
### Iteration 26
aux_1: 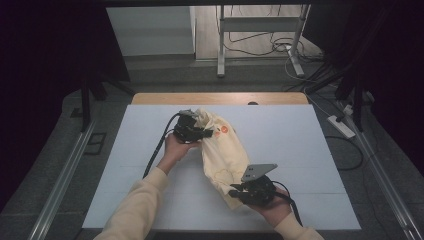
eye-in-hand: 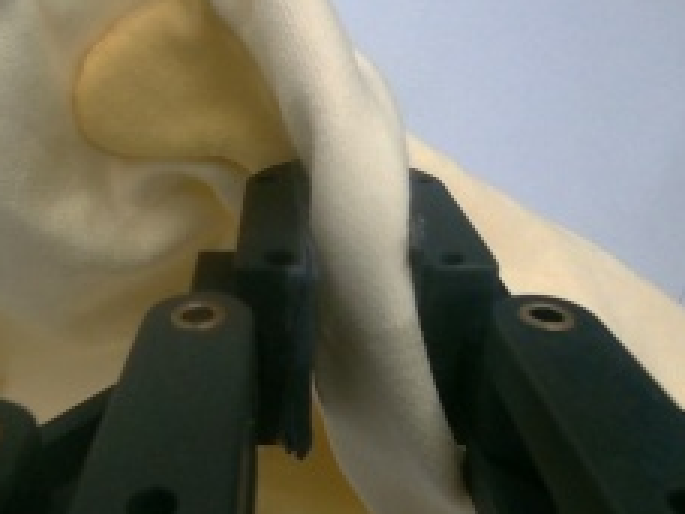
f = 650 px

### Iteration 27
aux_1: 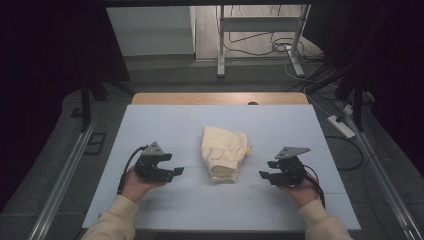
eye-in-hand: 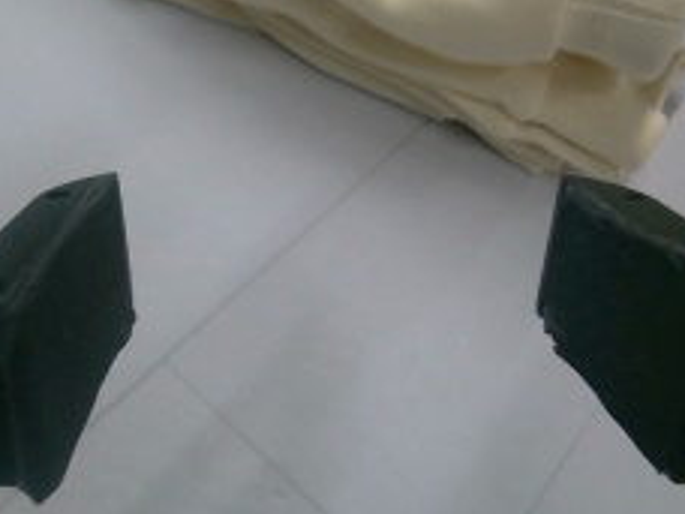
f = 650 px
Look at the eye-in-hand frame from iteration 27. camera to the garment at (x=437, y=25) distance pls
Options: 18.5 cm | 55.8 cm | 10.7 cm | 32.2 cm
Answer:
18.5 cm
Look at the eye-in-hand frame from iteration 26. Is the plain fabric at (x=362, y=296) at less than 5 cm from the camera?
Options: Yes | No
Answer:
No
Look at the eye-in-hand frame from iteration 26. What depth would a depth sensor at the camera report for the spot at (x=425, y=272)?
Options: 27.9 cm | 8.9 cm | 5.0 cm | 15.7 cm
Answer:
8.9 cm
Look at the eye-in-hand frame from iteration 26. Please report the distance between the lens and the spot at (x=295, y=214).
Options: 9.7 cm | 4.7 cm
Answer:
9.7 cm
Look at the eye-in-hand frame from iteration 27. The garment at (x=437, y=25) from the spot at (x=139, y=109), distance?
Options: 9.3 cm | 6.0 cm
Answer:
9.3 cm
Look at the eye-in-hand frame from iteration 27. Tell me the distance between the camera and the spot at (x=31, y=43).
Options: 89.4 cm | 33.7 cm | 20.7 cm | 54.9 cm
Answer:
20.7 cm
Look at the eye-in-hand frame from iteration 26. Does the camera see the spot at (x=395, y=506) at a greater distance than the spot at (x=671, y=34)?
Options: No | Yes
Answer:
No
